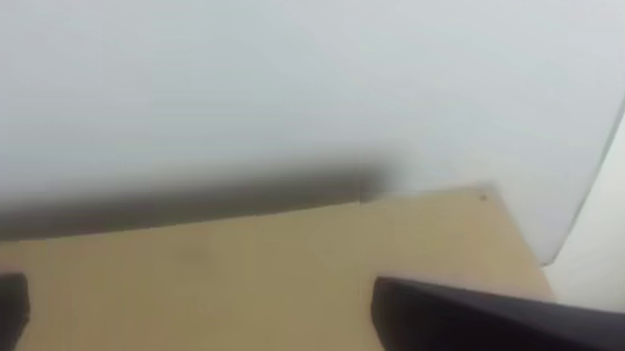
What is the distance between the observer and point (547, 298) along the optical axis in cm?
46.3

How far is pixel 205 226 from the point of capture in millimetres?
518

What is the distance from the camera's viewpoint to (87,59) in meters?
0.506

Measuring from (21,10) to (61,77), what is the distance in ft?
0.274

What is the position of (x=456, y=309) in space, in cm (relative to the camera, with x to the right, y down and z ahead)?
(2.3, 2.1, 8.4)

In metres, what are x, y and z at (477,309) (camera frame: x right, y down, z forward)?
(0.025, 0.020, 0.079)

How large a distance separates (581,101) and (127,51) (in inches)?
23.10

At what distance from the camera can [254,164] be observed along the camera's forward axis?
25.57 inches

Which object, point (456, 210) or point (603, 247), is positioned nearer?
point (456, 210)

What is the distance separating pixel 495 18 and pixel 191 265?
41.4cm

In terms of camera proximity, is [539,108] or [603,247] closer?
[539,108]

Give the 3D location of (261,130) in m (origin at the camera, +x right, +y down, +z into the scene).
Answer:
(-0.057, -0.050, 0.618)

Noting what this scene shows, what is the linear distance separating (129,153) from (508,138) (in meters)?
0.483

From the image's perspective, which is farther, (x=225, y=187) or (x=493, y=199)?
(x=225, y=187)

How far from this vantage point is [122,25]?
0.491 metres

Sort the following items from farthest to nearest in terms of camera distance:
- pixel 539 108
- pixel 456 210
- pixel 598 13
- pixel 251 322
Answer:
pixel 539 108, pixel 598 13, pixel 456 210, pixel 251 322

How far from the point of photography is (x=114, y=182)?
2.040ft

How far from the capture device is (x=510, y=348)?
0.071 meters

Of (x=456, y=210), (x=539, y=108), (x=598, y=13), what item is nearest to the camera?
(x=456, y=210)

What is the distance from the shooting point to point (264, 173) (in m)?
0.663

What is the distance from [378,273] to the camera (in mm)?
486

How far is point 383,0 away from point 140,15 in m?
0.239

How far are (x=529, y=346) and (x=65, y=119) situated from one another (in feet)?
1.854
